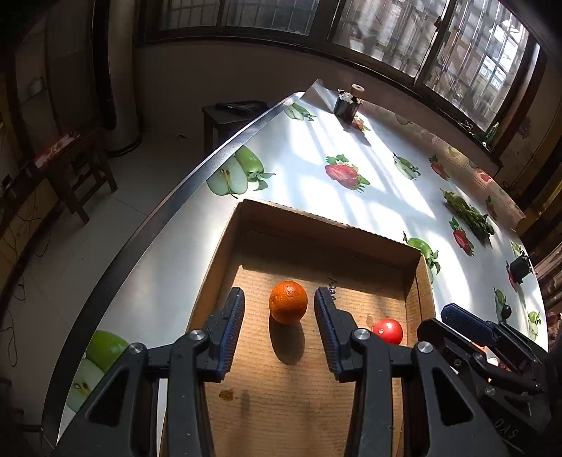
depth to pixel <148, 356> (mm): 63
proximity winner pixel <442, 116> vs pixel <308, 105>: pixel <308, 105>
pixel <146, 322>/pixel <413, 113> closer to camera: pixel <146, 322>
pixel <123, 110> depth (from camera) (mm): 1076
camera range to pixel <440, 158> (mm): 466
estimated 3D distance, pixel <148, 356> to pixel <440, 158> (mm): 710
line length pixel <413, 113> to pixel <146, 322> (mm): 1337
